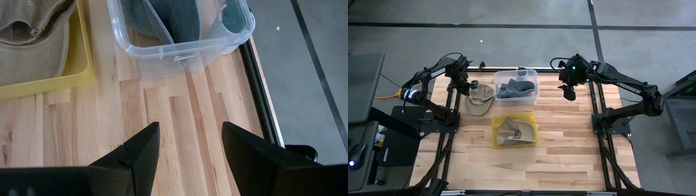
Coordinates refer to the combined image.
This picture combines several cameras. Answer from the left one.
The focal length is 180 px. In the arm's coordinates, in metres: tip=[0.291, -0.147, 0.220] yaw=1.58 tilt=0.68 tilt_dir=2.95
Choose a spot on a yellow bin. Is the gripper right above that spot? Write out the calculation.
Yellow bin: at (55, 88)
Going straight down, the gripper lands at: (162, 145)
Gap right in the image ≈ -0.193 m
Gap up in the image ≈ 0.095 m
Image right, in the arm's axes = (cos(yaw), sin(yaw)) = (cos(1.58), sin(1.58)) = (-0.009, 1.000)
Image up, in the arm's axes = (-sin(yaw), cos(yaw)) = (-1.000, -0.009)
Move = gap right * image right + gap up * image up = -0.193 * (-0.009, 1.000) + 0.095 * (-1.000, -0.009) = (-0.093, -0.194) m
New position = tip + move = (0.291, -0.147) + (-0.093, -0.194) = (0.198, -0.341) m
Distance to move = sqrt((-0.093)^2 + (-0.194)^2) = 0.215 m
Lined up (within 0.02 m)? 0.215 >= 0.02, so no
